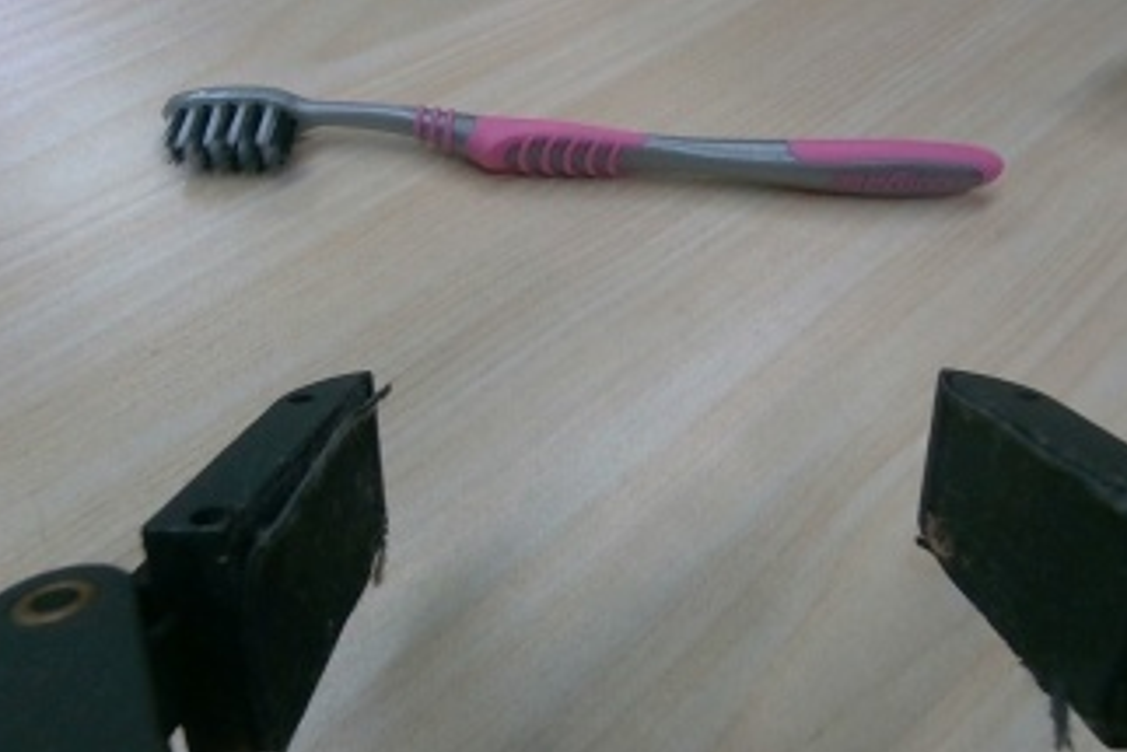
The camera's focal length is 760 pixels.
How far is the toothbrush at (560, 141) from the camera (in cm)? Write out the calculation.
Real size ≈ 18.3 cm
Edges: (168, 126), (997, 158)
Size in pixels = sqrt((997 - 168)^2 + (158 - 126)^2) = 830 px
Distance = focal length * real size / size in pixels = 760 * 18.3 / 830 = 16.8 cm
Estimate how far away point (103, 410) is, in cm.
13.6
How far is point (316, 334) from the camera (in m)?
0.147
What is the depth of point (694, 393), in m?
0.144
